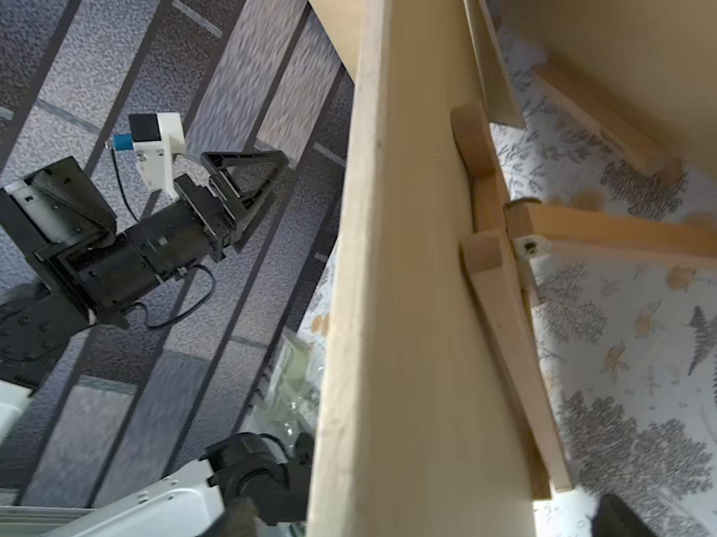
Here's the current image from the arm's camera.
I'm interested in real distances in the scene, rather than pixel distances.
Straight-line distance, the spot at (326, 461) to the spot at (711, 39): 292 millimeters.
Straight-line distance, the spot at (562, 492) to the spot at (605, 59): 327 millimeters.
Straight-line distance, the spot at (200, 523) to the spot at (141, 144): 368 millimeters.
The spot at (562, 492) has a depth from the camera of 329 millimeters.
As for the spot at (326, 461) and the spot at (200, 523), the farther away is the spot at (200, 523).
